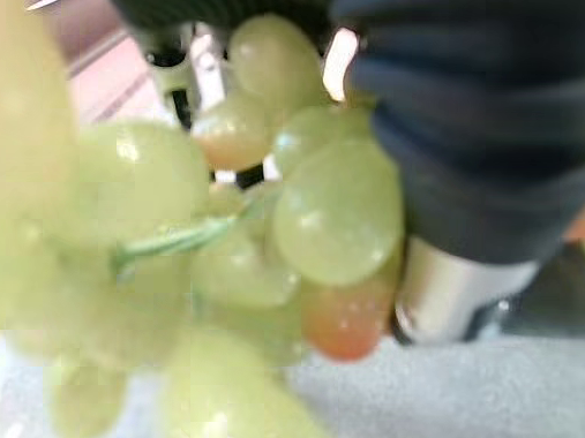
> Of point column 361, row 267 and point column 540, row 387, which has the smaller depth?
I'd say point column 361, row 267.
> At what distance from the camera does point column 10, row 228 appear?
56 millimetres or so.
> What's the distance to point column 322, row 175 from the camera position?
The camera is 63 millimetres from point column 322, row 175.
